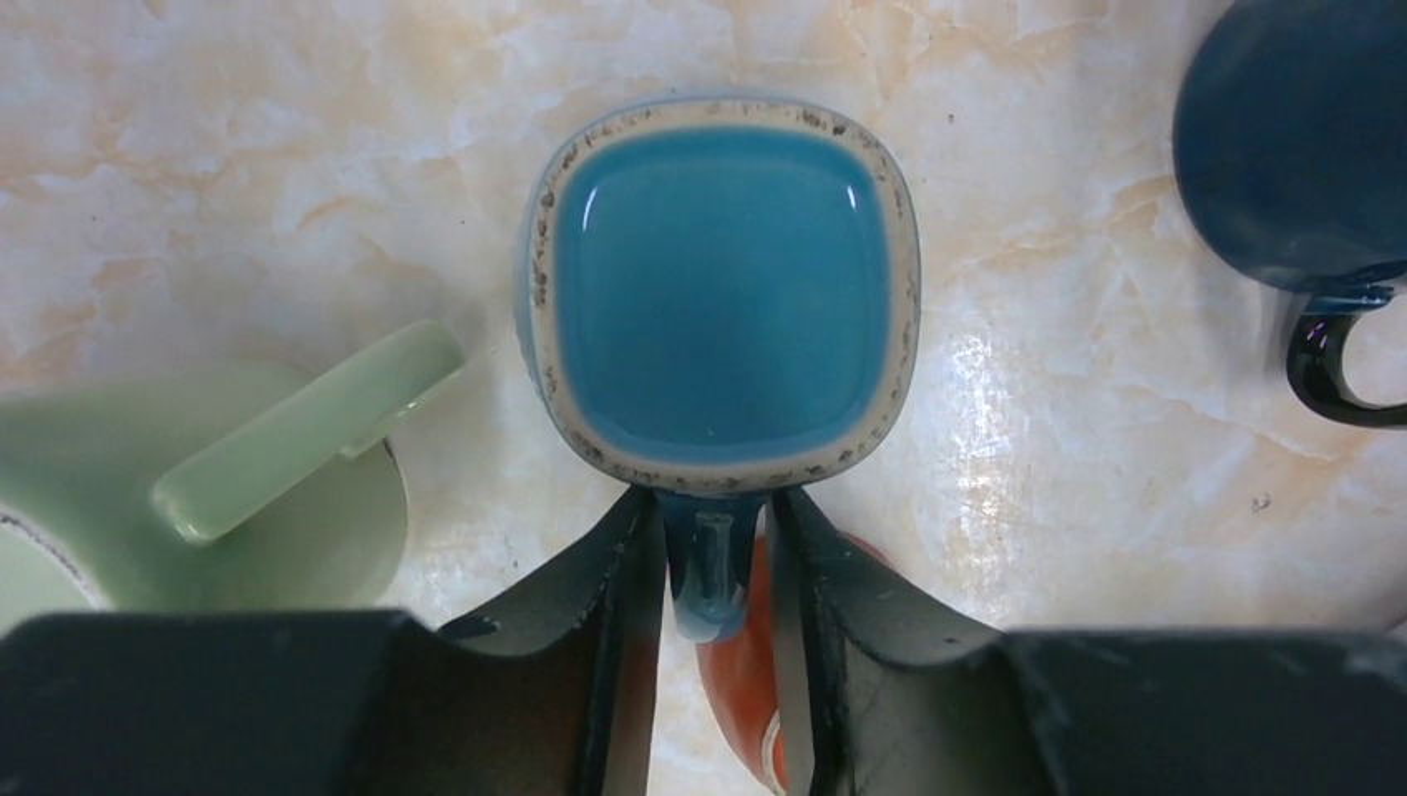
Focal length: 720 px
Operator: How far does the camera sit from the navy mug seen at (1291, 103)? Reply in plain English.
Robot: The navy mug seen at (1291, 103) has a depth from the camera of 15.7 cm.
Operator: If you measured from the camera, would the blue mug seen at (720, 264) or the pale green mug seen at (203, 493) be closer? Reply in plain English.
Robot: In the depth comparison of the blue mug seen at (720, 264) and the pale green mug seen at (203, 493), the closer one is the blue mug.
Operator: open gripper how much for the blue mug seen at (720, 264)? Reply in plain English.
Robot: In reality, the blue mug seen at (720, 264) is 5.5 cm wide.
